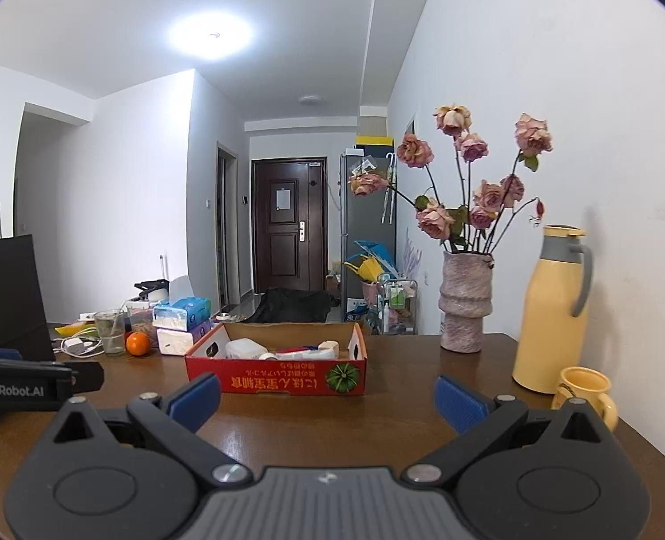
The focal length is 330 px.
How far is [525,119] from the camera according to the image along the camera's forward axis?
1.633ft

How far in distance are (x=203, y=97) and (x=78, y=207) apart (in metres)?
1.83

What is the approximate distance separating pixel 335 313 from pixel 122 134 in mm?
3034

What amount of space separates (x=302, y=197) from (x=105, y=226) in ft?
9.48

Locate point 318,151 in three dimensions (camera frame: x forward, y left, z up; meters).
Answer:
(4.798, 0.201, 1.806)

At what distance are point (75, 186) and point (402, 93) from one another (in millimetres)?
3542

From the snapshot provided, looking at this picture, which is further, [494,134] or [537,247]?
[494,134]

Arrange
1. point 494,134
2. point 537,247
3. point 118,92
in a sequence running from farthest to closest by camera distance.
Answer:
point 118,92, point 494,134, point 537,247

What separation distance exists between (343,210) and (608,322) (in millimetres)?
2925

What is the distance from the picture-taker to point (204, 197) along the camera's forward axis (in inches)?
129.60

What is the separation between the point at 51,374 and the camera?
11.0 centimetres

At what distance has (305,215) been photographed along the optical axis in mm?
4955

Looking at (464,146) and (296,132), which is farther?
(296,132)

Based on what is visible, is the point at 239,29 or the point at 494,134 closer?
the point at 494,134

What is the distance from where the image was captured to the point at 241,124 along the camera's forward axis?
4.42m

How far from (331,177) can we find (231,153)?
5.073 ft

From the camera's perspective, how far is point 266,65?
2.81 m

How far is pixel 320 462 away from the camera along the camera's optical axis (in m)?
0.37

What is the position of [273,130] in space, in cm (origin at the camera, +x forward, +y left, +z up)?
(466.4, 88.2, 213.5)

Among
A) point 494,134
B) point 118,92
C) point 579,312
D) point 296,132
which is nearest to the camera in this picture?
point 579,312

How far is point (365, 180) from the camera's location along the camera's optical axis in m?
0.62

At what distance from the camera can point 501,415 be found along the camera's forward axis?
0.07 meters

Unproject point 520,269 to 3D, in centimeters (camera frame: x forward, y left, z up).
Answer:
(90.7, -58.4, 1.3)
